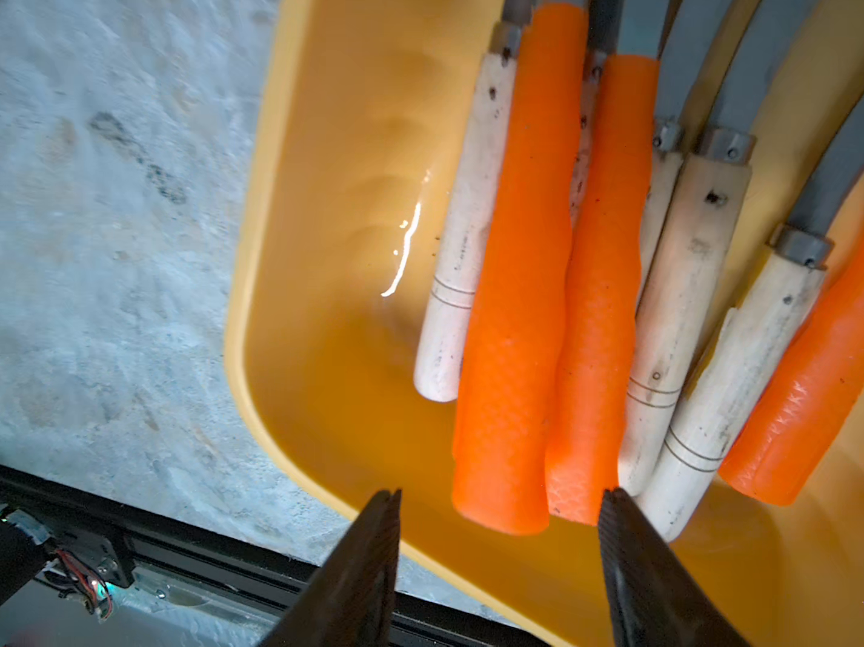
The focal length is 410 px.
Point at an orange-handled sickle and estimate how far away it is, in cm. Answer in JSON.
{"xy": [588, 423], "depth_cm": 14.0}
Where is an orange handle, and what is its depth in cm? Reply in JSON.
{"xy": [826, 365], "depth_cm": 14.9}
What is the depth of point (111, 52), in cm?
18.8
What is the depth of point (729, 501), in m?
0.196
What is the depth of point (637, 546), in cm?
7.4
